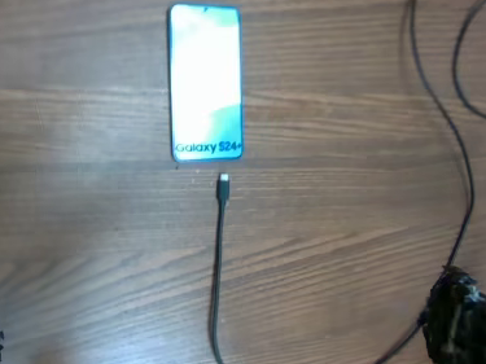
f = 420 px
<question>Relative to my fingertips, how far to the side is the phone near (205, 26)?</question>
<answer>0.003 m to the right</answer>
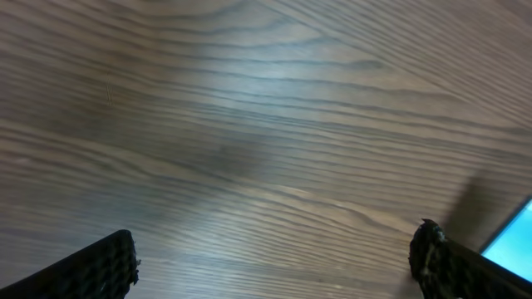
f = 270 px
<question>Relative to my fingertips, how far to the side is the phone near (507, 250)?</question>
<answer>0.270 m to the right</answer>
